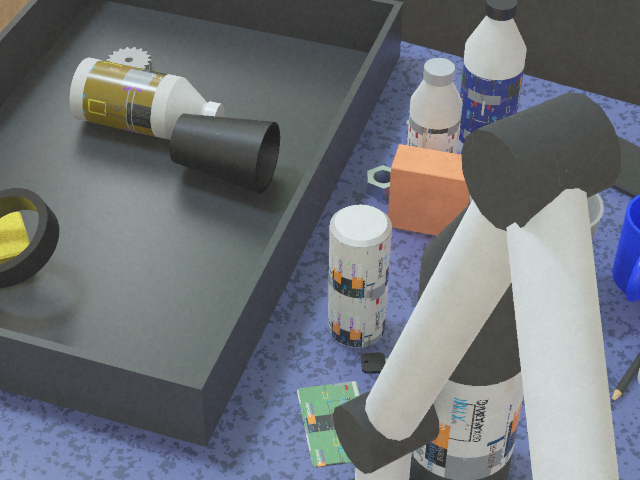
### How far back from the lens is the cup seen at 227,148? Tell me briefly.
It's 125 cm away.

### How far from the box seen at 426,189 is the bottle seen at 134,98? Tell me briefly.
Around 33 cm, point to point.

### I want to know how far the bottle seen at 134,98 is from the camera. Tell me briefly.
Somewhere near 132 cm.

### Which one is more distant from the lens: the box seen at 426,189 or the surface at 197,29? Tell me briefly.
The surface at 197,29 is deeper.

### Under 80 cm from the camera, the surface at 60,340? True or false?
False.

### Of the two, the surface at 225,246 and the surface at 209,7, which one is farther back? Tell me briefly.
I think the surface at 209,7.

